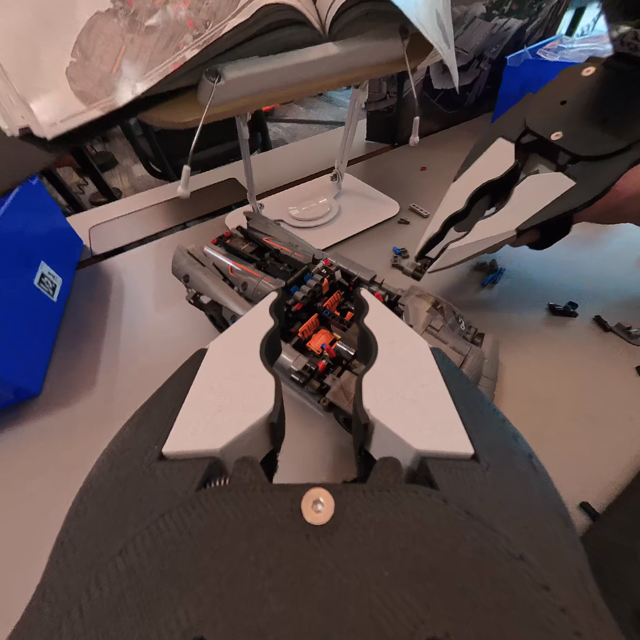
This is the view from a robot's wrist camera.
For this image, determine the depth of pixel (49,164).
20.3 centimeters
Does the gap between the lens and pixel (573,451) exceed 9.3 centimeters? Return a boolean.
true
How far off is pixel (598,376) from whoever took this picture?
21.7 centimeters
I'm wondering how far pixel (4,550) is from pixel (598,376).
45.5 centimeters
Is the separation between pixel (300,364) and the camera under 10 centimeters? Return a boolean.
false
